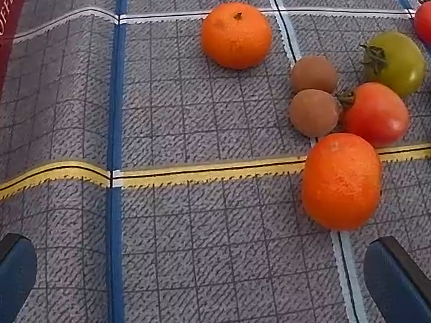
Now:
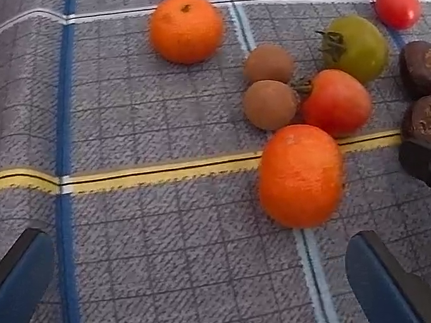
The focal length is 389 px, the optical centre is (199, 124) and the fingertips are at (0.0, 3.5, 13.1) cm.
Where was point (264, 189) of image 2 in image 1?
[308, 192]
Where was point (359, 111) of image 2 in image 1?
[397, 124]
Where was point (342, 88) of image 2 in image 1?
[383, 100]
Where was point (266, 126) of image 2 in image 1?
[310, 132]
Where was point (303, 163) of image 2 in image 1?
[346, 169]
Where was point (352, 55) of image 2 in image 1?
[392, 69]
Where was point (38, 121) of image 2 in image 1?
[91, 116]
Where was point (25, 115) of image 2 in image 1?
[79, 109]
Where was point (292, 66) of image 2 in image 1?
[335, 77]
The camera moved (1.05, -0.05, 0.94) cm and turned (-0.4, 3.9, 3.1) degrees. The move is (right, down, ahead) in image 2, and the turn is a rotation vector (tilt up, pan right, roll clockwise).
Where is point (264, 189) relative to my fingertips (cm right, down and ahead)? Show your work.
Same point in image 1: (308, 192)
Lens distortion: too large to triangulate
Depth ≈ 14.3 cm
Right of the camera = (x - centre x) × depth / focal length = (264 - 199) × 14.3 / 389 = 2.4 cm
Down from the camera = (y - centre y) × depth / focal length = (189 - 124) × 14.3 / 389 = 2.4 cm
Offset = (right, down, depth) - fingertips = (2.4, 2.4, 14.3) - (0.0, 3.5, 13.1) = (2.4, -1.1, 1.2) cm
If I closed now, would that point be between the fingertips? maybe
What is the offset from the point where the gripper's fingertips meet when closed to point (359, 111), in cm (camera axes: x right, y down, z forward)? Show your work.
Same point in image 1: (397, 124)
Lens distortion: too large to triangulate
Depth ≈ 16.9 cm
Right of the camera ≈ 7.4 cm
Down from the camera ≈ -0.6 cm
Offset = (right, down, depth) - fingertips = (7.4, -0.6, 16.9) - (0.0, 3.5, 13.1) = (7.4, -4.1, 3.8) cm
If I closed now, would that point be between the fingertips? no
